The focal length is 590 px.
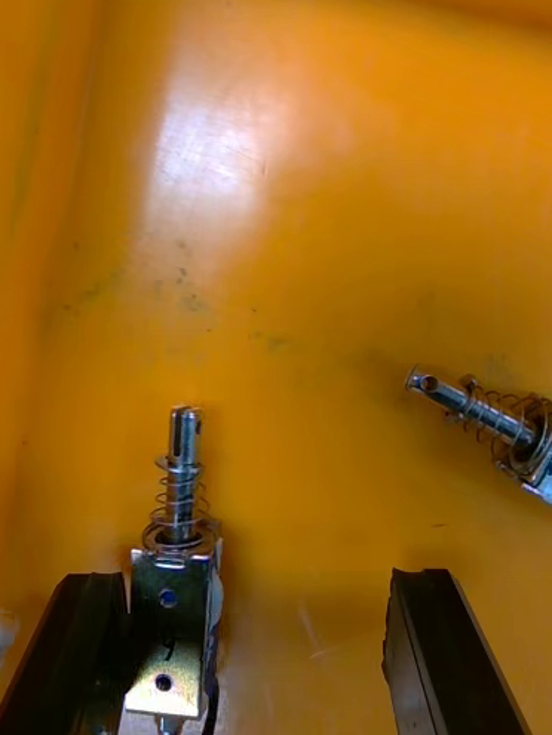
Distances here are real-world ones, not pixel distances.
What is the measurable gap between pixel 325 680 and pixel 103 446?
0.211 ft

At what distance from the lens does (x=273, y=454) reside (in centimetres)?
11.3

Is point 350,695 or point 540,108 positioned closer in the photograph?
point 540,108

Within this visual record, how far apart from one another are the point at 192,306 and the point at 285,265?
1.9cm

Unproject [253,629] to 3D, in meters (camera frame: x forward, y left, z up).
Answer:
(0.120, 0.005, -0.051)

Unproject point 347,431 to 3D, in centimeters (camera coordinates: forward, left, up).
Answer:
(11.2, -1.3, -1.2)

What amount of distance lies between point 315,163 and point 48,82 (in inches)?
1.86

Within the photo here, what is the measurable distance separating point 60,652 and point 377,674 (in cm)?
6.5

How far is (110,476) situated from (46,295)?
0.121 feet

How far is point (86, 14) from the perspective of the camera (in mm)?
95

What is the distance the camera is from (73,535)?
117mm

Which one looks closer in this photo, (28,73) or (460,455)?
(28,73)

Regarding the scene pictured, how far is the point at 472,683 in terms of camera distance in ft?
0.27

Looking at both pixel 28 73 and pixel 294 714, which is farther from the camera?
pixel 294 714

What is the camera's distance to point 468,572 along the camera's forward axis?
0.12 m

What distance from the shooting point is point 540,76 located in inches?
3.88

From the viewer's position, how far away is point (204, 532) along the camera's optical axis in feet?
0.36

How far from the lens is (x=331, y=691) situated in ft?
0.40

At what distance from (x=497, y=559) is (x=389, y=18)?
10.2 cm

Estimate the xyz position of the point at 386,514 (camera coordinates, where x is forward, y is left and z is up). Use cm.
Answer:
(11.5, -2.1, -2.8)

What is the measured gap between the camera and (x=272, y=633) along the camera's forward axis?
0.12m
